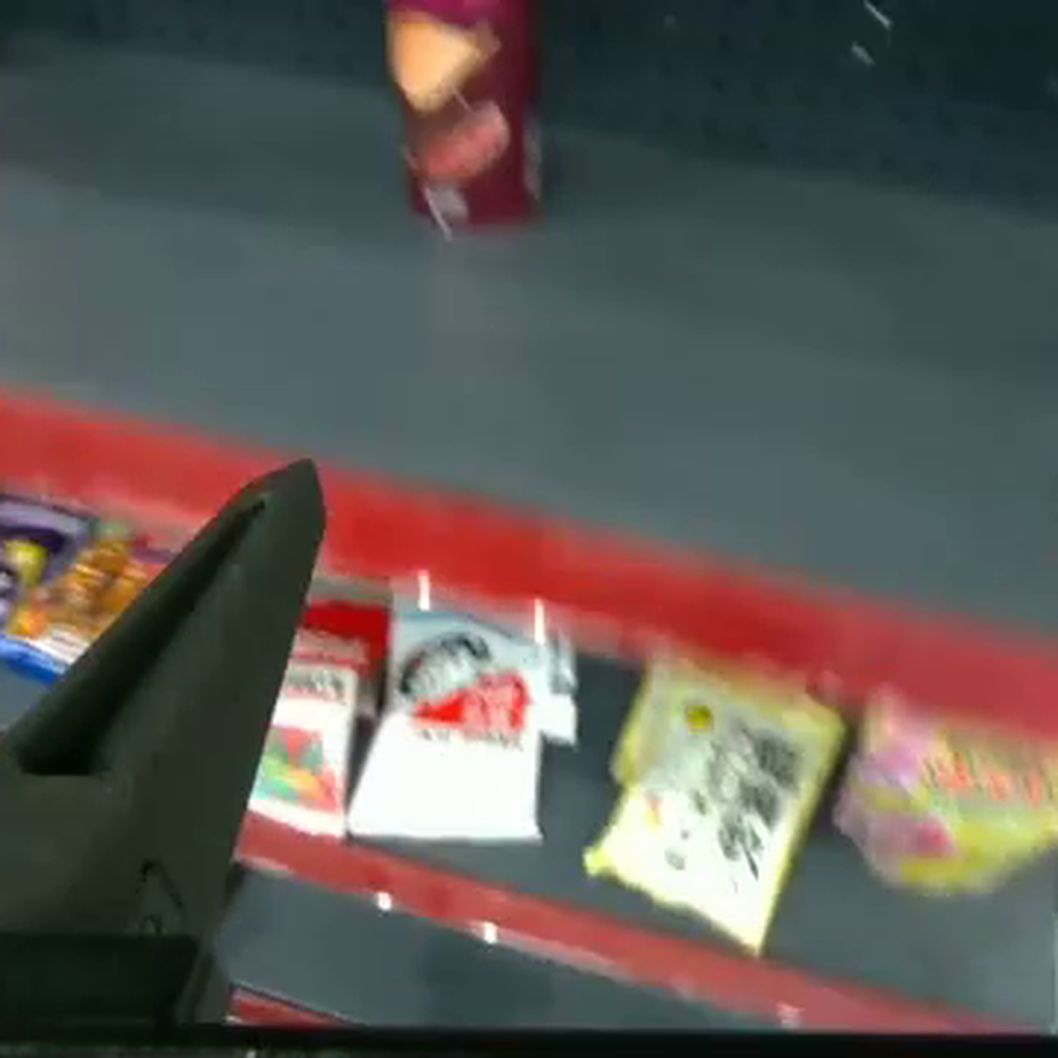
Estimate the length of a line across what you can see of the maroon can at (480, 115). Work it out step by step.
True size: about 5.8 cm
Endpoints: (403, 117), (532, 114)
Apparent size = sqrt((532 - 403)^2 + (117 - 114)^2) = 129 px
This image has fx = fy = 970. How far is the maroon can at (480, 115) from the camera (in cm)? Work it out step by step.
Depth = focal length * true size / apparent size = 970 * 5.8 / 129 = 43.6 cm
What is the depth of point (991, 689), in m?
0.344
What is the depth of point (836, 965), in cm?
67.7
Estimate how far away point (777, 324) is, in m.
0.449
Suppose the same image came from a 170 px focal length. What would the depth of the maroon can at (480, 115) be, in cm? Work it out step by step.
Depth = focal length * true size / apparent size = 170 * 5.8 / 129 = 7.6 cm
